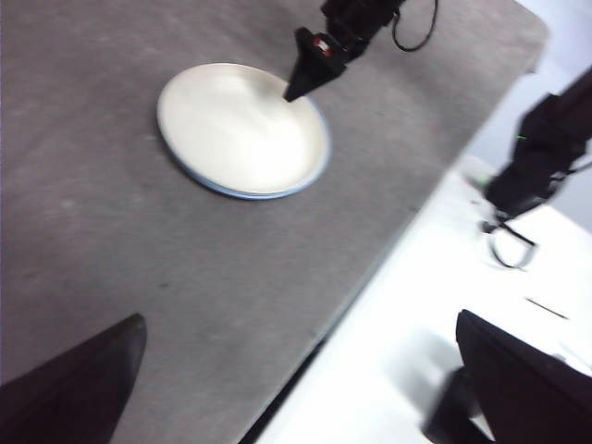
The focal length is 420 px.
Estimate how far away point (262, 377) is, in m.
0.405
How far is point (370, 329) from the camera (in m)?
0.452
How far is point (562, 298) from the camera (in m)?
0.527
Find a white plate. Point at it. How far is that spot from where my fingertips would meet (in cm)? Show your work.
Where the fingertips would meet: at (306, 323), depth ≈ 12.3 cm
White plate: at (242, 129), depth ≈ 53.8 cm
Forward = object depth - fingertip depth = 53.8 - 12.3 = 41.5 cm
Right of the fingertips ≈ -7.8 cm
Down from the fingertips ≈ -14.8 cm
Distance = sqrt(forward^2 + right^2 + down^2) = sqrt(41.5^2 + (-7.8)^2 + (-14.8)^2) = 44.7 cm
